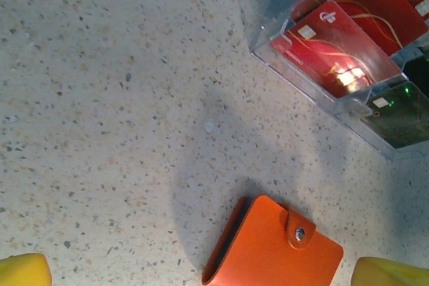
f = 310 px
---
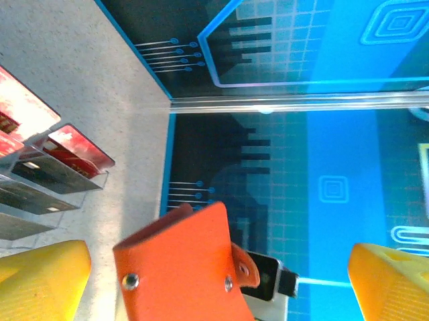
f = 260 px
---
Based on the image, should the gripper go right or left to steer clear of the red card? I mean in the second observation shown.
right

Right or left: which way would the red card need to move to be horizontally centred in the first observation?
left

